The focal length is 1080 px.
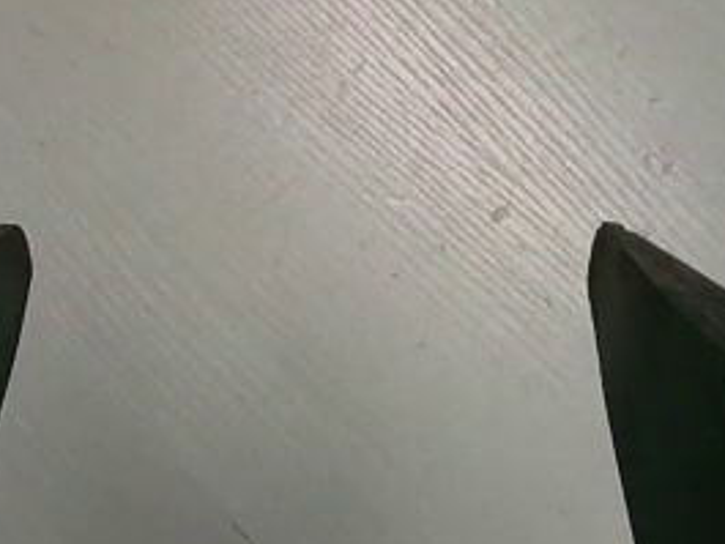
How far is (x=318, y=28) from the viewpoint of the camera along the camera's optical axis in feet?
1.148

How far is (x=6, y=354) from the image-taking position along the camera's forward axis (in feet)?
0.480

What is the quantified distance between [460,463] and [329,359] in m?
0.052

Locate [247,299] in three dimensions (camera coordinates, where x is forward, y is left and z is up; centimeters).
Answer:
(34.8, 3.7, -0.8)

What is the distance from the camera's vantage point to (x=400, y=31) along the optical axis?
350mm

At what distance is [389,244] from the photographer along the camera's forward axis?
0.348 metres

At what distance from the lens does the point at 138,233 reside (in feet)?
1.145

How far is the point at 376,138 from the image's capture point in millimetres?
349

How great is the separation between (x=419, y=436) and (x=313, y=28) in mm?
136

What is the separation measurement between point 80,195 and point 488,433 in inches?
5.98

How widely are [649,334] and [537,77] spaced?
236 mm

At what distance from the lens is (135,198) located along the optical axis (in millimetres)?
349

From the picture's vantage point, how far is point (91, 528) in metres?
0.347

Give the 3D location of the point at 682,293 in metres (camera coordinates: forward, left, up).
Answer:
(0.119, -0.035, -0.002)

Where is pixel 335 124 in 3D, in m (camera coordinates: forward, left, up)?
(0.349, 0.009, 0.049)

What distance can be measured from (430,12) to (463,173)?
55mm

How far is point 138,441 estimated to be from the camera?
0.348 m

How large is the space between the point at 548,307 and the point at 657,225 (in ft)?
0.146
